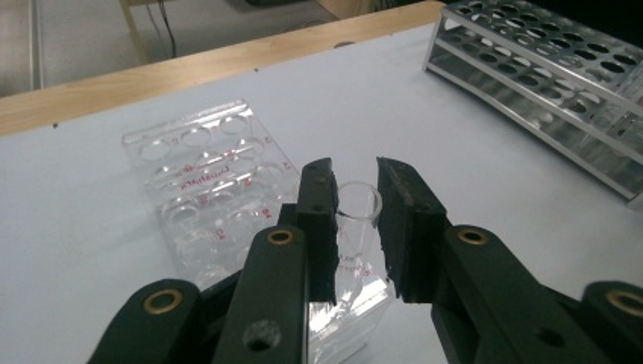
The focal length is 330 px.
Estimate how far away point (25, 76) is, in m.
1.458
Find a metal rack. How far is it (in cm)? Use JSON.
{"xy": [525, 47], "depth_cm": 29.0}
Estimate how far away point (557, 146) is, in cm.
29.9
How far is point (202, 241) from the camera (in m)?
0.154
